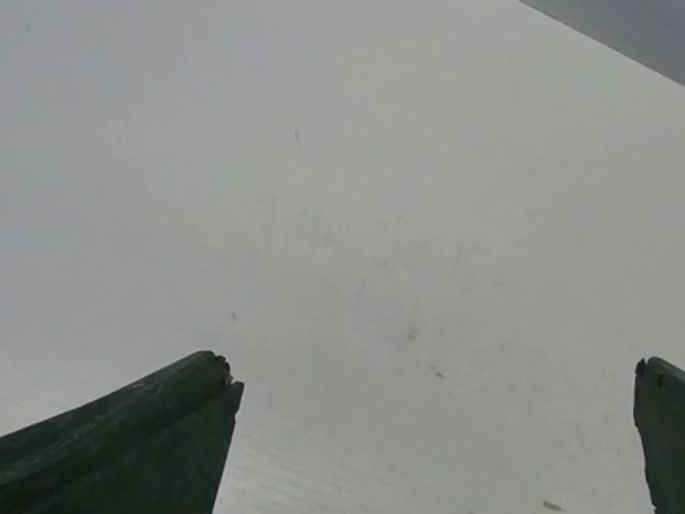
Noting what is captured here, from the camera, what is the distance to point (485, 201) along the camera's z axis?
43.2 centimetres

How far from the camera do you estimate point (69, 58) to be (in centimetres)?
40.3

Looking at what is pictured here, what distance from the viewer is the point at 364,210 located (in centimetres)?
40.9

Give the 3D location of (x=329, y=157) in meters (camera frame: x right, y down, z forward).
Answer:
(-0.006, -0.059, 0.417)

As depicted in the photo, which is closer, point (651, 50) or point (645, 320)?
point (645, 320)

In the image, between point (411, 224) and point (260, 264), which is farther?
point (411, 224)

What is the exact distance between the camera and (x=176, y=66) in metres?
0.416

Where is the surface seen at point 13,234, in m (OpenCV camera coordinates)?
(-0.157, -0.010, 0.358)

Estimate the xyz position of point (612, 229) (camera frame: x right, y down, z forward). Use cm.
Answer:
(18.6, -2.0, 44.9)

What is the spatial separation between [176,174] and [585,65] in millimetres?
313

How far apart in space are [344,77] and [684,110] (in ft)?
0.918

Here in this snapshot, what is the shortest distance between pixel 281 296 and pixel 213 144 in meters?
0.097

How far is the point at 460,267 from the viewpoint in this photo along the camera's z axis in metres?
0.409

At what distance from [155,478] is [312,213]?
0.292m

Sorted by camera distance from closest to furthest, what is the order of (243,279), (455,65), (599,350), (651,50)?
(243,279), (599,350), (455,65), (651,50)

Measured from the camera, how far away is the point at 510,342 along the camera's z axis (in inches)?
15.62

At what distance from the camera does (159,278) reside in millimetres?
365

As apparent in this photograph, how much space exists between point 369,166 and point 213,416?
29.7 centimetres

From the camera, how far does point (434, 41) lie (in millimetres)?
474

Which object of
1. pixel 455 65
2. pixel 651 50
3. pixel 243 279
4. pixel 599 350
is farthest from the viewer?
pixel 651 50

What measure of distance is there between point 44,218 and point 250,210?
10.0 cm

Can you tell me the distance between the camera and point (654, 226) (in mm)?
459

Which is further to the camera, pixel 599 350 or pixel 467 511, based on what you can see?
pixel 599 350
